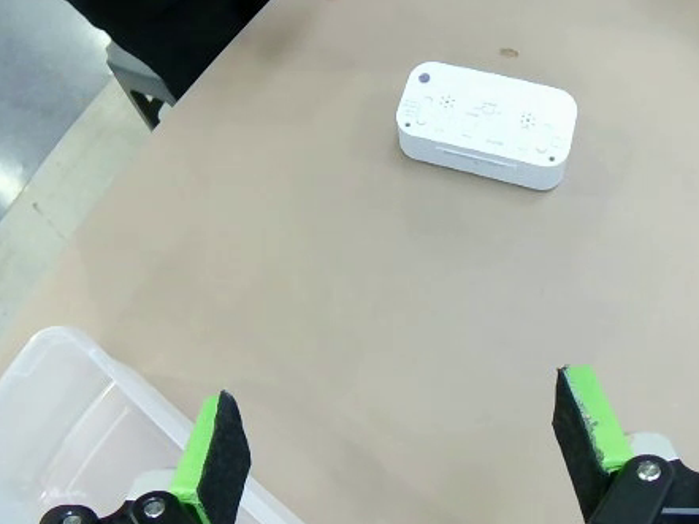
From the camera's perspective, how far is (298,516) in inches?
16.14

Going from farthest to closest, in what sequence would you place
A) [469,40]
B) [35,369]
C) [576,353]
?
[469,40] → [576,353] → [35,369]

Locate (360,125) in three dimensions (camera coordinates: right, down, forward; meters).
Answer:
(0.009, -0.118, 0.487)

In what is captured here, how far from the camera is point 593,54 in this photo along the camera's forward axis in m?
0.464

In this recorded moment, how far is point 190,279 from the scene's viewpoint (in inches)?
18.80

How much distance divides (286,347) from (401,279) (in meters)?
0.105

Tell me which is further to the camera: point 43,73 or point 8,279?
point 43,73

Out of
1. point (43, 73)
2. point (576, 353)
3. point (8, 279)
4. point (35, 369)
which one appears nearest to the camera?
point (35, 369)

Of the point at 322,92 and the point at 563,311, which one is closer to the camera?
the point at 563,311

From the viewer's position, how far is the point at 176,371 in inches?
18.03

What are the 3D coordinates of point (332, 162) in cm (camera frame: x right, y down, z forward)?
(-1.5, -8.5, 48.2)

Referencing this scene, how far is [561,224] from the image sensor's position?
16.99 inches

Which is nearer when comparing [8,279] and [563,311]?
[563,311]

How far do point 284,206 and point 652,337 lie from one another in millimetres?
316

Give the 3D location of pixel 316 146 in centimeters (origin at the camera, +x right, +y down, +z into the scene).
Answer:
(-2.9, -10.0, 48.9)

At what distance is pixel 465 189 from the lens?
0.454m

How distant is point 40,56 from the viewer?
177.3 cm

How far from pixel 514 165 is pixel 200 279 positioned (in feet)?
0.892

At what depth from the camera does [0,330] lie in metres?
1.506

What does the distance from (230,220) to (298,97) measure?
0.423ft

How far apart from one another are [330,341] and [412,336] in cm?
6.4

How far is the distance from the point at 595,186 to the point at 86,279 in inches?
17.97

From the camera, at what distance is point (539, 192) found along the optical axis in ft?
1.449
